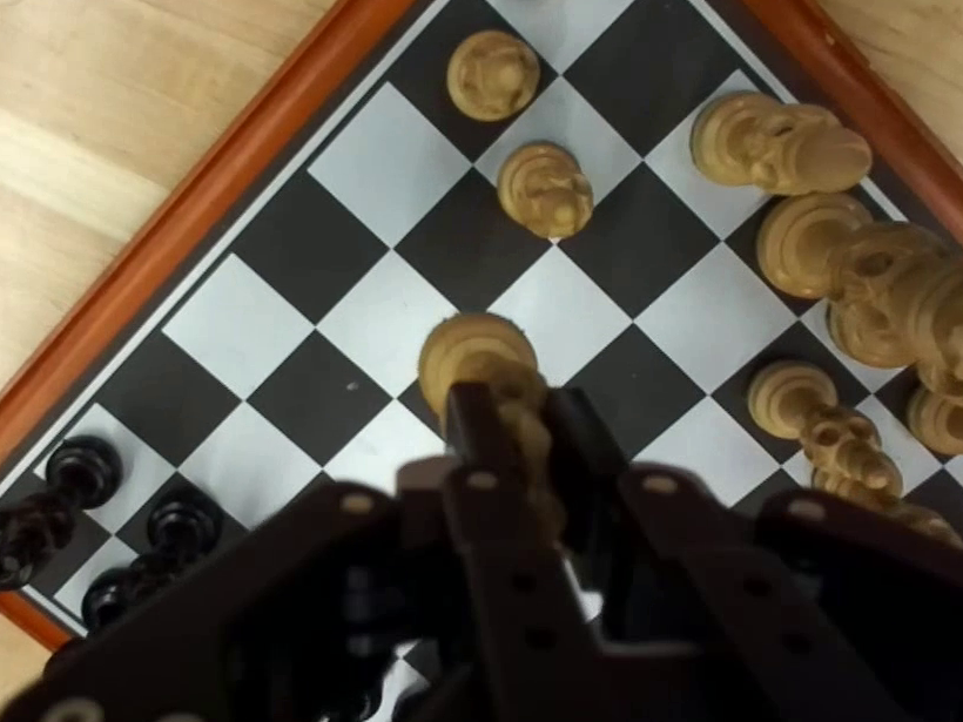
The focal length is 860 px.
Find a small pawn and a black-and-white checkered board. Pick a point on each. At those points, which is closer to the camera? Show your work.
Small pawn: at (782, 148), depth ≈ 22.7 cm
Black-and-white checkered board: at (250, 397), depth ≈ 31.9 cm
Compare the depths: 22.7 < 31.9
Closer: small pawn
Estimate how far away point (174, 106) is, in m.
0.308
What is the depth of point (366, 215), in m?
0.296
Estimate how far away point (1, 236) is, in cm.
32.6
